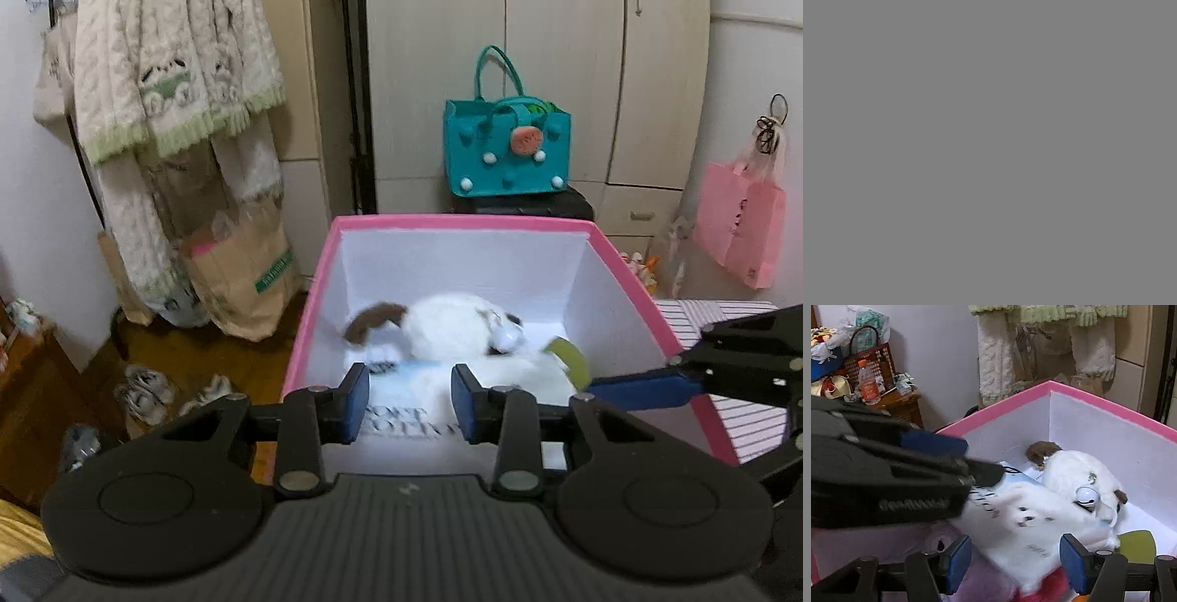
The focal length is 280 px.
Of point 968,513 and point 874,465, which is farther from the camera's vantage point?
point 968,513

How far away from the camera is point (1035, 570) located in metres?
0.159

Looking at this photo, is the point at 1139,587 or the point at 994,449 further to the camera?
the point at 994,449

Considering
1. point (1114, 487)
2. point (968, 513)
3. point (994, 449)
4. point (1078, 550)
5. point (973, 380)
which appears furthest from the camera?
point (973, 380)

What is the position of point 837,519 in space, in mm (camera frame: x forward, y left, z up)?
(87, 57, -22)

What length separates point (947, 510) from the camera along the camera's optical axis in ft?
0.409

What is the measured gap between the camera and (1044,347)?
1.297 metres

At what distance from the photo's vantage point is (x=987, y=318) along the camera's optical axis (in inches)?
31.69

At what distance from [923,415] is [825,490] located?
1470mm

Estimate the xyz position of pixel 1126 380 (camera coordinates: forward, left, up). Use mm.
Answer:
(1087, -563, 329)

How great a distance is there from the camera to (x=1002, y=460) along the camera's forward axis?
0.312 meters

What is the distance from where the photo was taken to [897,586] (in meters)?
0.083

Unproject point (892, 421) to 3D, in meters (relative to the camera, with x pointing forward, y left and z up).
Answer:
(0.181, 0.069, 0.023)

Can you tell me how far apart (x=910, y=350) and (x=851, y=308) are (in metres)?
0.382

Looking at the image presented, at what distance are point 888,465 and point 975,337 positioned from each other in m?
1.467

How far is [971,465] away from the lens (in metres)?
0.169

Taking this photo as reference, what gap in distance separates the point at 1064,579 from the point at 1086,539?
0.034 metres

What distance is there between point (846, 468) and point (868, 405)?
99.0 centimetres

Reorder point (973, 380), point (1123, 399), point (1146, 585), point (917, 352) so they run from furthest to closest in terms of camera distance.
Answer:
point (973, 380)
point (917, 352)
point (1123, 399)
point (1146, 585)

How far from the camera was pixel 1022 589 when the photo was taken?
0.158 metres

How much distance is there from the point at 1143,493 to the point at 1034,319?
2.290 feet

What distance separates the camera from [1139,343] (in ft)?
3.130

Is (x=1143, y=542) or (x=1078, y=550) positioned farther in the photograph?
(x=1143, y=542)
